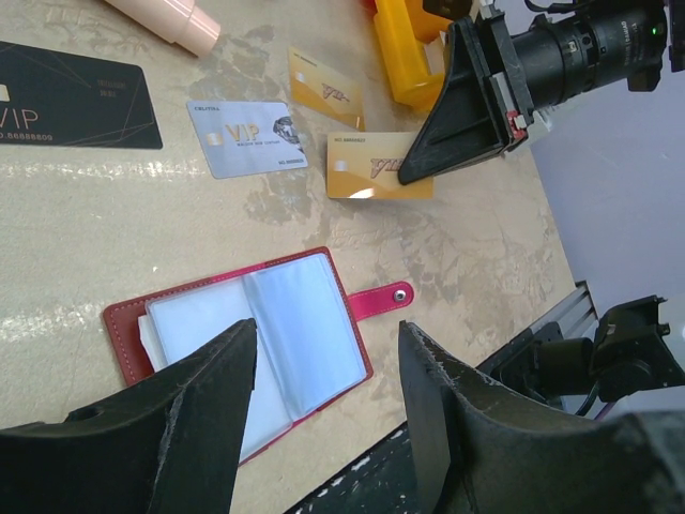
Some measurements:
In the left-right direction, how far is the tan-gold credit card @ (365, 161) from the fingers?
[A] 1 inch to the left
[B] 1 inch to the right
B
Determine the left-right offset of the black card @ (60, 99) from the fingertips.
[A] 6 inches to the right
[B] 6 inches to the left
B
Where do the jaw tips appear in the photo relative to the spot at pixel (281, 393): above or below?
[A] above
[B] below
A
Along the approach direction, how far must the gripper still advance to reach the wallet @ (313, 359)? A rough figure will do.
2 inches.
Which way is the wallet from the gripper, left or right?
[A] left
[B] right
A
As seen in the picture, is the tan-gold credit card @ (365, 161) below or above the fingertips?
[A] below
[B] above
B
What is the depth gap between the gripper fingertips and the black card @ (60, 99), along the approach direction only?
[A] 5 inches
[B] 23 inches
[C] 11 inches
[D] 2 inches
A
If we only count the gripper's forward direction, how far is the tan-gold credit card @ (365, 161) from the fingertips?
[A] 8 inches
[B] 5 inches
A
